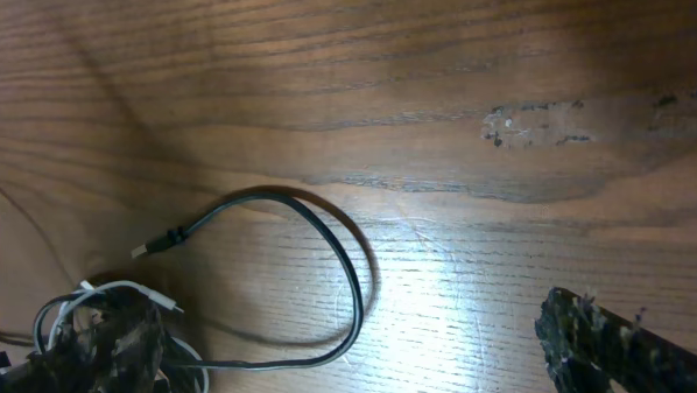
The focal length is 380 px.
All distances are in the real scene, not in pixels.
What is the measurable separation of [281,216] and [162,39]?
0.113 m

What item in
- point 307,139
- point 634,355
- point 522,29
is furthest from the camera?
point 307,139

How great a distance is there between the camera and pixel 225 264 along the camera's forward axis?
223 mm

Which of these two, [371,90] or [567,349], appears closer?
[567,349]

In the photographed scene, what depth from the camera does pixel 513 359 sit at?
0.176 meters

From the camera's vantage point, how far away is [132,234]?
245 millimetres

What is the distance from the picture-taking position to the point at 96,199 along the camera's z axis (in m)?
0.248

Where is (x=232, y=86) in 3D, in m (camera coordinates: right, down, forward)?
(-0.058, -0.055, 0.189)

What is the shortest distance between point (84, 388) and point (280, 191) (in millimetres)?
134

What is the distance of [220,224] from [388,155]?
10.8 cm

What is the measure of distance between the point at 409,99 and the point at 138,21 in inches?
6.02

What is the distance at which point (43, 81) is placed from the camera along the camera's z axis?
23.6cm

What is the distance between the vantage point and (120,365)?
7.9 cm

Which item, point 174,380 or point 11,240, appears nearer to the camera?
point 174,380

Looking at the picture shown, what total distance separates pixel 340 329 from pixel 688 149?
16.7 centimetres

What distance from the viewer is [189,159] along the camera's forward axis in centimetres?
21.1

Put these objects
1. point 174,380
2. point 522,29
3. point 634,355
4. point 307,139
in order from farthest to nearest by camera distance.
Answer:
point 174,380 > point 307,139 > point 522,29 > point 634,355

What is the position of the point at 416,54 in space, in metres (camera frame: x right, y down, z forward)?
(0.028, -0.058, 0.155)

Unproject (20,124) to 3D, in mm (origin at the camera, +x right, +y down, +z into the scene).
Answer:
(-228, -50, 256)

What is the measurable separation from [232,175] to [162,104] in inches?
2.25

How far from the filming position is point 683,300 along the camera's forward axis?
0.145 metres

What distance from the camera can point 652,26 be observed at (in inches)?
4.99

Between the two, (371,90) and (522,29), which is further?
(371,90)
